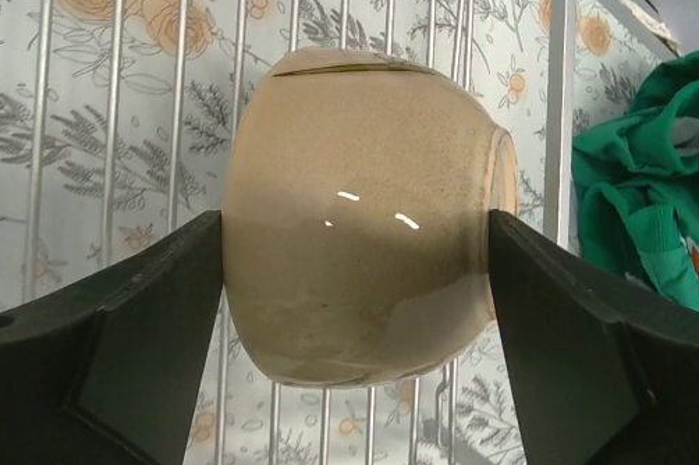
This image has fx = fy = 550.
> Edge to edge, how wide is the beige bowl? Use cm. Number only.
6.8
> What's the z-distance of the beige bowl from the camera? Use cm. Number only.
13.8
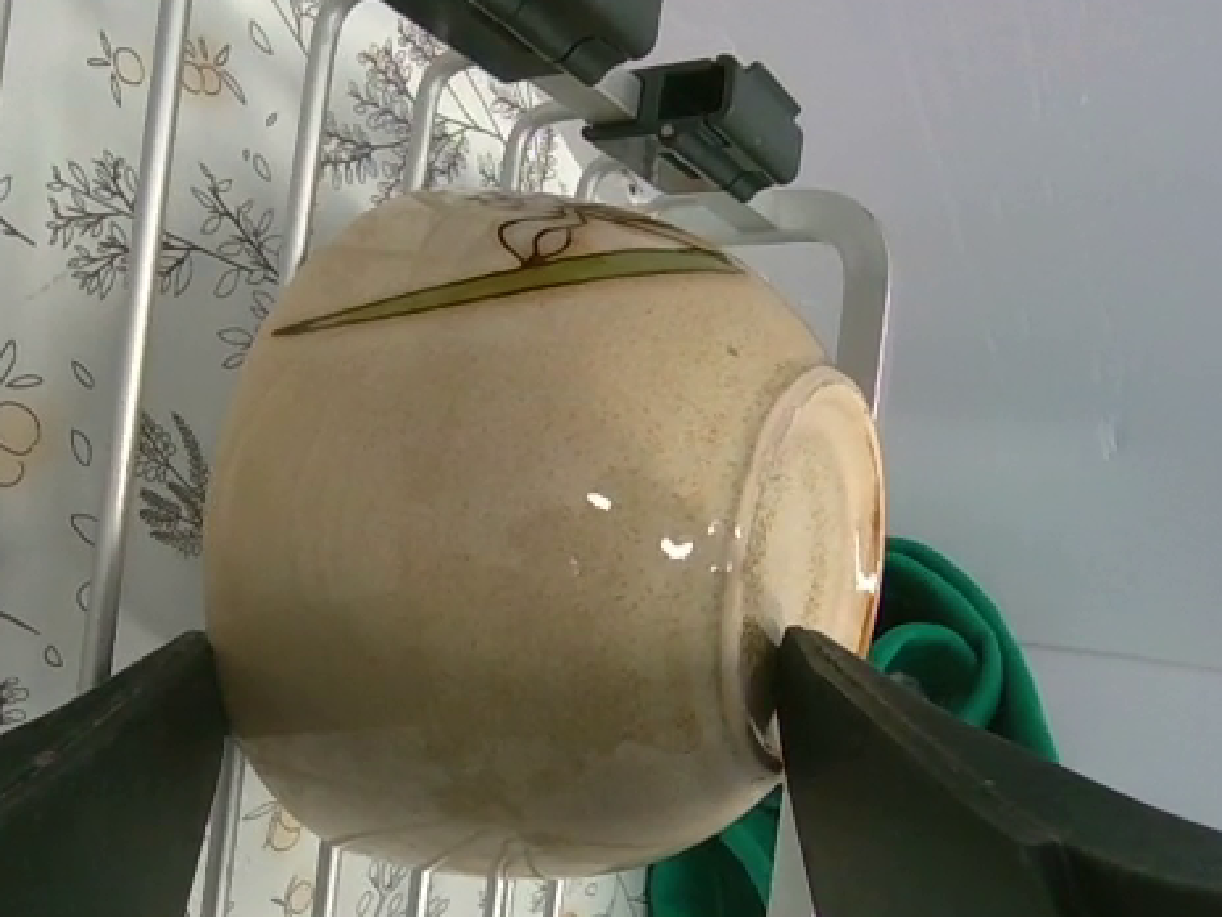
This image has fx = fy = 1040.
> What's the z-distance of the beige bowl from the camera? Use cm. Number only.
11.6
